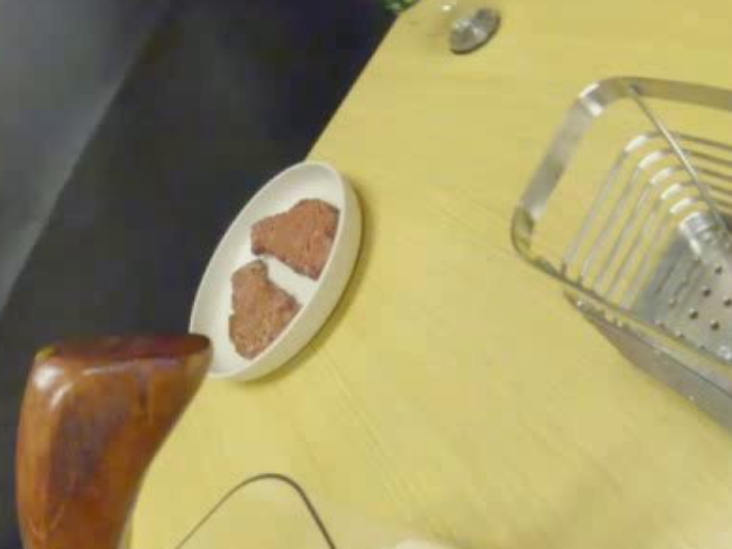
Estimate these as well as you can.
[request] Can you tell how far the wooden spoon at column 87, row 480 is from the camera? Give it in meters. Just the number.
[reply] 0.079
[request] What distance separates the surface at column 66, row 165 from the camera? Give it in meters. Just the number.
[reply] 0.600
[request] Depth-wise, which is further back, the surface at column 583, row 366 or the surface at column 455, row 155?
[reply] surface at column 455, row 155
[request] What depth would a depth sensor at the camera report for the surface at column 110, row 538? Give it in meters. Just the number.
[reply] 0.083
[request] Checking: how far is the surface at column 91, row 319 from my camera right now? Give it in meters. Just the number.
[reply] 0.651
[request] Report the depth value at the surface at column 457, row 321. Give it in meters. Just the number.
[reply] 0.329
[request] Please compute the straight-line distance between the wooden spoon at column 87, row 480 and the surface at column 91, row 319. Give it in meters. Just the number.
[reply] 0.635
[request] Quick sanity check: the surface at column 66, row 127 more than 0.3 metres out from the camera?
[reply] yes
